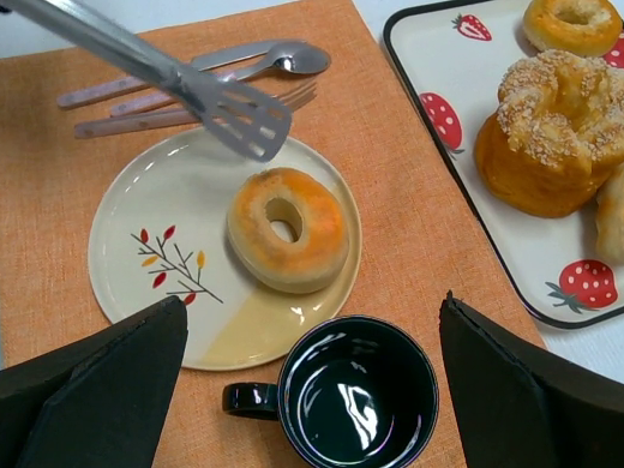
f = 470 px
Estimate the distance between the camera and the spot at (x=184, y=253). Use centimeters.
36.3 cm
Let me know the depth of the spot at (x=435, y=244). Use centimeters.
37.2 cm
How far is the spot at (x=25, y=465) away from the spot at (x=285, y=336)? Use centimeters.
26.8 cm
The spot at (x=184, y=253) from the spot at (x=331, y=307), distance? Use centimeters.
12.0 cm
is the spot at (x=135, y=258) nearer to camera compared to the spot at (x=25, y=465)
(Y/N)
N
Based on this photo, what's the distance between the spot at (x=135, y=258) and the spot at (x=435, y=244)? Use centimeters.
23.2 cm
